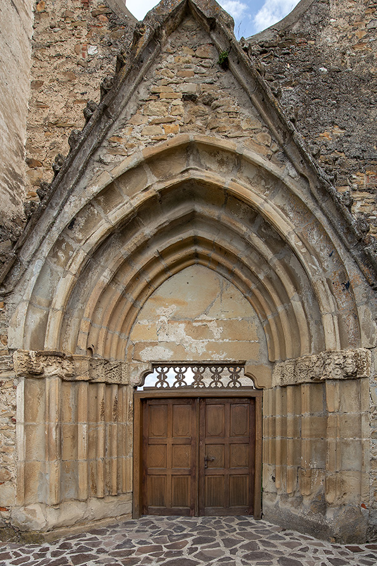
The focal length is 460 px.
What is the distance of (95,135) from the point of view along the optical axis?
5.30 m

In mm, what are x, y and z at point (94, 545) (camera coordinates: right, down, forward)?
(-966, 2699, 4751)

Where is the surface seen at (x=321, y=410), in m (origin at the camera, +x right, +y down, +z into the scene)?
(1.47, 1.40, 5.09)

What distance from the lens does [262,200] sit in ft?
17.6

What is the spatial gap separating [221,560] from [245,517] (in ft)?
4.63

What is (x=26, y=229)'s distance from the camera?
16.5 ft

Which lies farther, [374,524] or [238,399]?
[238,399]

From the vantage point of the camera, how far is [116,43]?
22.8 feet

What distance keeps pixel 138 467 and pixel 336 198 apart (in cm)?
399

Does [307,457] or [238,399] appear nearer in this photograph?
[307,457]

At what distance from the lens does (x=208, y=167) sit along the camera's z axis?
5583 mm

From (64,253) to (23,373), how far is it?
141 centimetres

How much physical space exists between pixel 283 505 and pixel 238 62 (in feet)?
17.0

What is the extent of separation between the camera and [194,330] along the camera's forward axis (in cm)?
604

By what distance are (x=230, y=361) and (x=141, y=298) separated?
143 centimetres

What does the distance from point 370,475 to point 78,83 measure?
21.0 feet

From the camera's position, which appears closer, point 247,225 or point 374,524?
point 374,524

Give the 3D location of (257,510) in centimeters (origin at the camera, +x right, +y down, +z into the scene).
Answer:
(84, 277, 563)

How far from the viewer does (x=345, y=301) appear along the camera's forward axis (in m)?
5.02

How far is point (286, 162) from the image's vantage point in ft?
17.3

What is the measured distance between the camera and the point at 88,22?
7.09 meters
